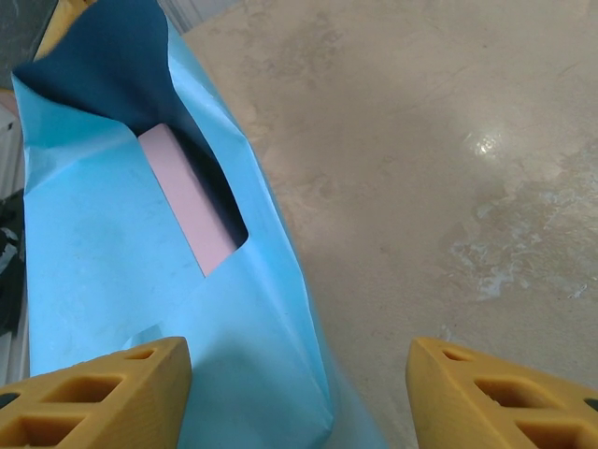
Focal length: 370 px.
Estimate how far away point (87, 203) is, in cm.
14.2
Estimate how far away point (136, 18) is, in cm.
11.4
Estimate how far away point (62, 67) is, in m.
0.13
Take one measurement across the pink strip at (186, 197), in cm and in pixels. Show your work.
True size ≈ 1.3 cm
Edges: (170, 206), (203, 189)
Size in pixels = √((203 - 170)² + (206 - 189)²) = 37 px
